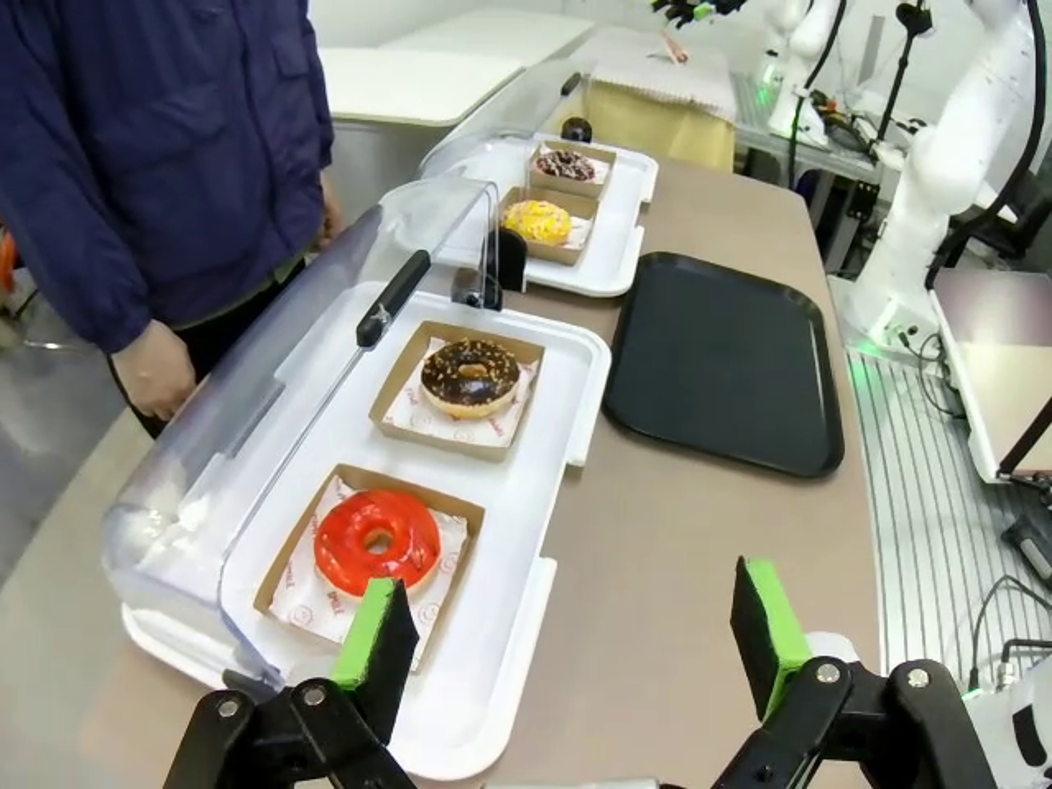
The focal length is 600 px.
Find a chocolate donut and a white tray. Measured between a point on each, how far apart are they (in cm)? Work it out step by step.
Chocolate donut: at (556, 163), depth: about 89.6 cm
White tray: at (604, 272), depth: about 74.3 cm
Offset in the image plane: about 22.0 cm
Depth offset = 89.6 - 74.3 = 15.3 cm
Total distance = sqrt(offset in the image plane^2 + depth offset^2) = sqrt(22.0^2 + 15.3^2) = 26.8 cm
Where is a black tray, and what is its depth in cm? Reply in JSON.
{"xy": [720, 370], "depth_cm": 64.4}
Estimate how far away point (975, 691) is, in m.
0.429
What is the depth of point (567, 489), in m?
0.515
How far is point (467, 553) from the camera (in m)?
0.445
